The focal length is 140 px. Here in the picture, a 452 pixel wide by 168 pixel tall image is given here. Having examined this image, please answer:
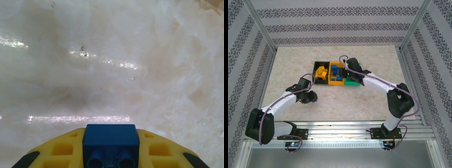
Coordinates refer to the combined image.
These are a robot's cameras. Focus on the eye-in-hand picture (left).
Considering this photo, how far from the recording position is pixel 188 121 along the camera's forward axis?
0.646 feet

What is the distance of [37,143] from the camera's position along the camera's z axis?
121 mm

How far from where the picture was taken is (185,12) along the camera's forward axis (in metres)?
0.15

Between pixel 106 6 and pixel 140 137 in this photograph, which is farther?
pixel 106 6

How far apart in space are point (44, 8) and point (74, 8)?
0.84 inches

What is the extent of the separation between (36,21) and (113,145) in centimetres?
9.8

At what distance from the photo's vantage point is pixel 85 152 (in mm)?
70

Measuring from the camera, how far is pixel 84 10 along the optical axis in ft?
0.36

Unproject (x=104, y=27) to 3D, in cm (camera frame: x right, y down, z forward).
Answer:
(-0.6, -4.8, 12.0)

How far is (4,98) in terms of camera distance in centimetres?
10.3

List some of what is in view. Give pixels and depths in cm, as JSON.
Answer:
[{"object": "blue lego", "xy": [111, 136], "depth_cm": 7.1}]

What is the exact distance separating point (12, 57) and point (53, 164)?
84 mm

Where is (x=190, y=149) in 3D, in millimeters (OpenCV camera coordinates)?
(122, 101, 216)

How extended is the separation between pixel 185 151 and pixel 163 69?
0.346ft

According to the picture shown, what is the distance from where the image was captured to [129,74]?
0.463ft

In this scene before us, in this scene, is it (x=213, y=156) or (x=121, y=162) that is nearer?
(x=121, y=162)

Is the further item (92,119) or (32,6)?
(92,119)

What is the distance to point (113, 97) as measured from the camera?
5.52 inches
